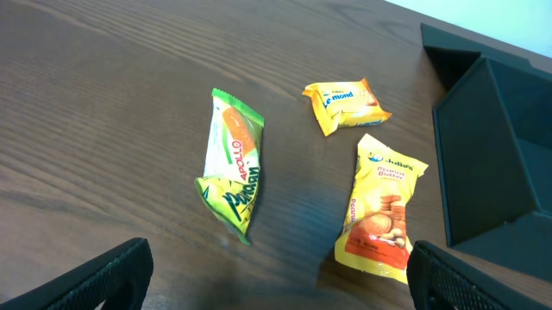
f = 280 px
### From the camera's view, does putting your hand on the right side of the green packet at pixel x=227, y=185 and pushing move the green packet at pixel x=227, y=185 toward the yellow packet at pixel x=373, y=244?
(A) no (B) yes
A

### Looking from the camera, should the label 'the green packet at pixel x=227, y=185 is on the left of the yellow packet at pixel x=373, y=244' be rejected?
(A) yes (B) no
B

